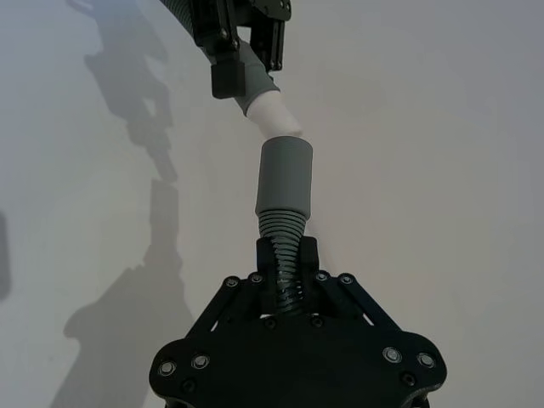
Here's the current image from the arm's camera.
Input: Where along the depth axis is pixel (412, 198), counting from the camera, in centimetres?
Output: 50.9
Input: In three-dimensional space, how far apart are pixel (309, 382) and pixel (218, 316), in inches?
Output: 1.9
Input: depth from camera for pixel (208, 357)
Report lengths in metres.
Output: 0.111
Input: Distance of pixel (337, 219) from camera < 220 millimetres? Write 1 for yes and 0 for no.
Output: 0
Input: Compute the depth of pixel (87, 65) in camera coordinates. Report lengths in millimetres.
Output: 334
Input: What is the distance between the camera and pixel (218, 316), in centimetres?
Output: 13.8
